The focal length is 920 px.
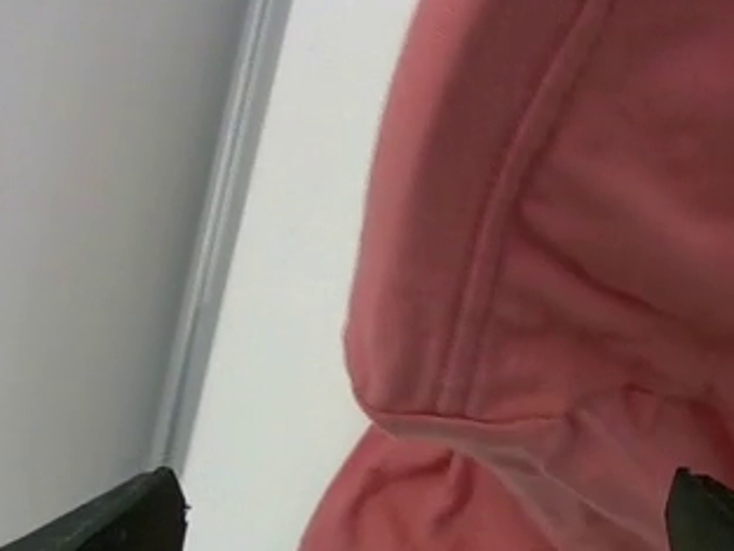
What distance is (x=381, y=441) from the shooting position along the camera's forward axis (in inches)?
16.60

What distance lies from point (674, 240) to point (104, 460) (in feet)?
1.46

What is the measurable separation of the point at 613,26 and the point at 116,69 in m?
0.42

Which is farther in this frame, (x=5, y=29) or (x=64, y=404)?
(x=64, y=404)

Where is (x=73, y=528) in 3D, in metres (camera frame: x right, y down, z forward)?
(-0.038, 0.033, 0.120)

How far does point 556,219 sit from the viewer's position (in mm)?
181

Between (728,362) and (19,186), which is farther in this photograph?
(19,186)

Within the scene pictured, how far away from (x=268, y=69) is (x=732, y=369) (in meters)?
0.39

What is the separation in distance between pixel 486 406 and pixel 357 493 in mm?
244

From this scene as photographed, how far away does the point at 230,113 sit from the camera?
0.57 m

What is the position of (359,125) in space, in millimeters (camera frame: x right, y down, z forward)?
(-3, -79, 509)

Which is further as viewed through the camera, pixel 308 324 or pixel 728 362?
pixel 308 324

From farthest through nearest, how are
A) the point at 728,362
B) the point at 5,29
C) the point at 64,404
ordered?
the point at 64,404, the point at 5,29, the point at 728,362

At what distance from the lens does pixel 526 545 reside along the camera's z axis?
1.191 feet

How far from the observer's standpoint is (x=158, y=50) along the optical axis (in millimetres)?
555

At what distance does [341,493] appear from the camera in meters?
0.43

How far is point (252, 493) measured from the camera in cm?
48.7

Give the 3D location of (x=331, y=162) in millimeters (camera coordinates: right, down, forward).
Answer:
(-18, -60, 513)

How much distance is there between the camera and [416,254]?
174 millimetres

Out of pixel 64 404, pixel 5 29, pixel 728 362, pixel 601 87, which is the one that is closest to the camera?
pixel 601 87

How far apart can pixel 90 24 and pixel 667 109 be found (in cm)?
41.3

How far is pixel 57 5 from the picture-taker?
0.51 meters

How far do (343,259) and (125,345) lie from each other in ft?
0.50
